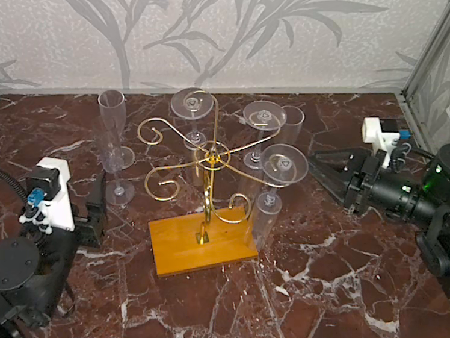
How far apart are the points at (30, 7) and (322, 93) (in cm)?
80.9
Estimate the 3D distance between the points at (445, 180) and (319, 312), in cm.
44.0
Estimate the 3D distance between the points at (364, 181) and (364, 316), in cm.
41.0
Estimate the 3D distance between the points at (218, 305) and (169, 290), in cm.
10.1
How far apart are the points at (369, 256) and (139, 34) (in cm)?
74.8
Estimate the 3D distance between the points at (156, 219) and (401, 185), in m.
0.537
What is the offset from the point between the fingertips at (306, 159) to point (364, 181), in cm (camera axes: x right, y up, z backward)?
5.2, -2.3, 8.8
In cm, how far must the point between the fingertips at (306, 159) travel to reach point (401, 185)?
13.4
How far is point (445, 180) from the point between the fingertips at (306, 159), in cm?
19.1
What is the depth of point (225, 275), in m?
0.905
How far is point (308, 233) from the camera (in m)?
0.972
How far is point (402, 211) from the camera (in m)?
0.595
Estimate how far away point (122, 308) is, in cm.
86.4
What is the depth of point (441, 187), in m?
0.543
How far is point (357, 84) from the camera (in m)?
1.282
